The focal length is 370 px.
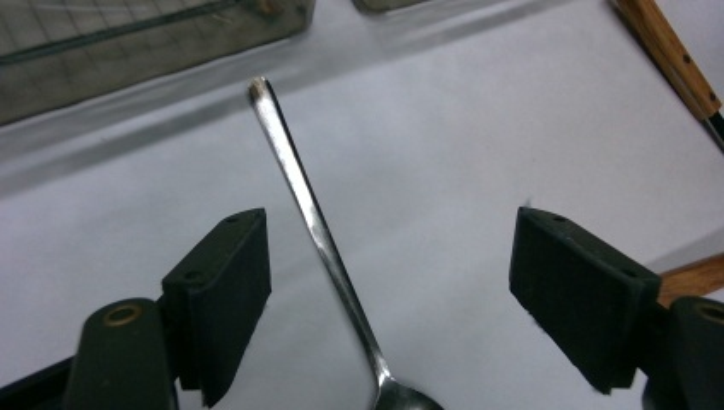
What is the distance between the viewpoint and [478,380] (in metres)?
0.15

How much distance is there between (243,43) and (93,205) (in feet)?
0.28

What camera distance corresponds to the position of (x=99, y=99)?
5.47 inches

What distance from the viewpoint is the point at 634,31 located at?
0.23 meters

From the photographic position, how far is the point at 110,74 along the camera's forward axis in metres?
0.13

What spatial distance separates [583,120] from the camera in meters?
0.20

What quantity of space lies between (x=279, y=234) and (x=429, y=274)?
0.06 metres

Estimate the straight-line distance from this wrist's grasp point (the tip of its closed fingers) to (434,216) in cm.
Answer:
5.5

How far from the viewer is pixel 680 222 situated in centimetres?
19.9

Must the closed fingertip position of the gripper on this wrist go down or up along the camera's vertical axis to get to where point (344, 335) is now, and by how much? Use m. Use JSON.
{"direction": "down", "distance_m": 0.043}

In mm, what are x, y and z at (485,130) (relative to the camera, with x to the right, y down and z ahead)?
(62, -36, 182)

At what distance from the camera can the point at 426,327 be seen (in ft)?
0.49

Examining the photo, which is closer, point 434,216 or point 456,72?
point 434,216

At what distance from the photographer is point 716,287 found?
0.18 meters

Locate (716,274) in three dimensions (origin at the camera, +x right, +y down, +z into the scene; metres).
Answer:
(0.172, 0.034, 0.178)

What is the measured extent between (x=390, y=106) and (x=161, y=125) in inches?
3.82

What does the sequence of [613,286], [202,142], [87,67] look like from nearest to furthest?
[613,286] < [87,67] < [202,142]

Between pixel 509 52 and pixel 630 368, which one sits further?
pixel 509 52

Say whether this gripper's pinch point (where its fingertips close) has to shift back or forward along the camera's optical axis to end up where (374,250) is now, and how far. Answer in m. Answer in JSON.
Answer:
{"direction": "forward", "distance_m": 0.040}

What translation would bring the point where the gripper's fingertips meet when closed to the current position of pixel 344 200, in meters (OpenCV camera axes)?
(-0.017, -0.008, 0.042)

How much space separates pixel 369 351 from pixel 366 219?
5.2 centimetres

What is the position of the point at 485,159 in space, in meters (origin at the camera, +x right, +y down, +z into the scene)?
(0.061, -0.021, 0.178)

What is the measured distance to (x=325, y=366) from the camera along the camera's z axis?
5.35 inches

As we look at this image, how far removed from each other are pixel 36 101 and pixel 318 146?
3.88 inches

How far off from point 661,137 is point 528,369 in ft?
0.53

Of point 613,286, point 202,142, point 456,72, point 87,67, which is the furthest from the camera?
point 456,72

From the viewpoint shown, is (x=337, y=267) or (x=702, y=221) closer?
(x=337, y=267)
